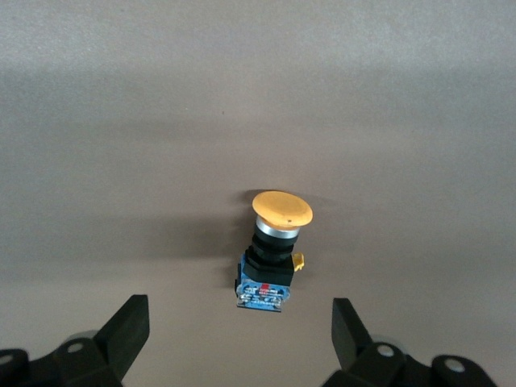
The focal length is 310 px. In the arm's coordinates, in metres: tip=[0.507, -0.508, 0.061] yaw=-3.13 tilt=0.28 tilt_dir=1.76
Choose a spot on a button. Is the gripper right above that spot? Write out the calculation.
Button: pixel (272, 246)
Spot straight below the gripper: (241, 266)
Error right in the image ≈ 0.020 m
Error up in the image ≈ 0.018 m
Image right, in the arm's axes = (cos(yaw), sin(yaw)) = (cos(-3.13), sin(-3.13)) = (-1.000, -0.012)
Image up, in the arm's axes = (-sin(yaw), cos(yaw)) = (0.012, -1.000)
Move = error right × image right + error up × image up = 0.020 × (-1.000, -0.012) + 0.018 × (0.012, -1.000) = (-0.020, -0.018) m
Target = tip + move = (0.507, -0.508) + (-0.020, -0.018) = (0.487, -0.526) m
Length of the move = √((-0.020)² + (-0.018)²) = 0.027 m
Lined up (within 0.02 m)? 0.027 ≥ 0.02, so no
